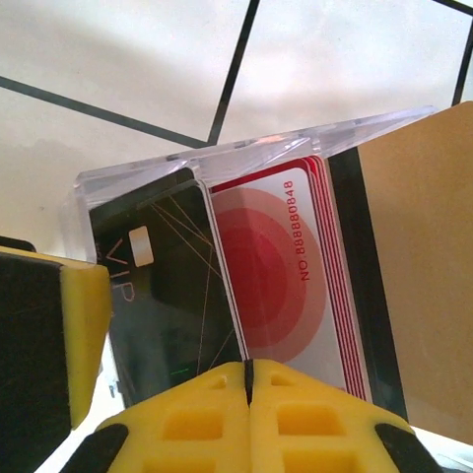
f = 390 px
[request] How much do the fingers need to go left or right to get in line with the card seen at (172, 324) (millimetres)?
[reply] left: 21
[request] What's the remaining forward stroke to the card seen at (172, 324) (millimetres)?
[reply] 19
